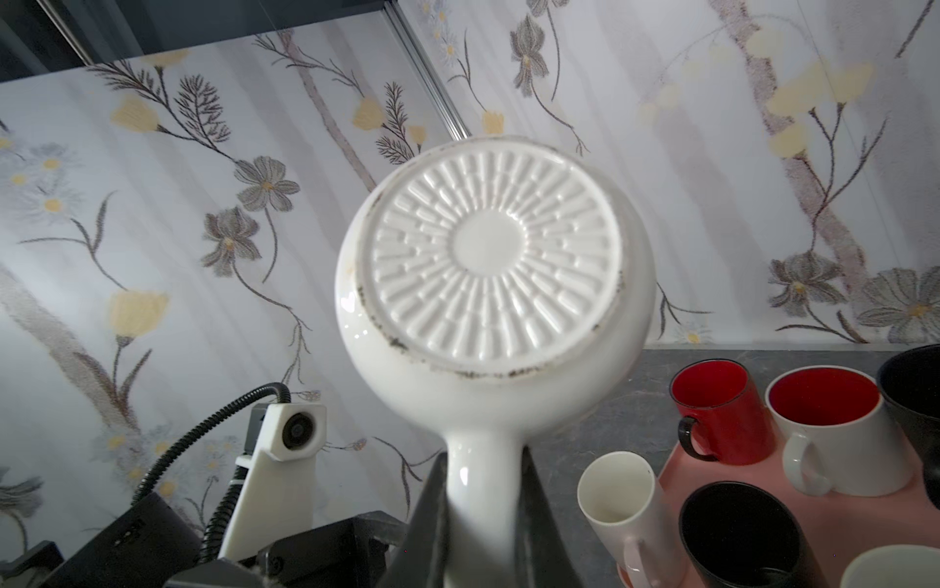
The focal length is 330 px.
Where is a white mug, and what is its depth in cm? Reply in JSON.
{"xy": [622, 503], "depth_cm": 37.2}
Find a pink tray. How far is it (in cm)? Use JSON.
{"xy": [847, 525], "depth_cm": 29.6}
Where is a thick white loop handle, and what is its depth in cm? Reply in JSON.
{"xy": [810, 482], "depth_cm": 30.9}
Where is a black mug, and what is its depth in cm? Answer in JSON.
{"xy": [745, 544], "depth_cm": 29.2}
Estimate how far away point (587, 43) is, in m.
0.553
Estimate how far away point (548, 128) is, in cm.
68.1
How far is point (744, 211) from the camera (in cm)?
50.4
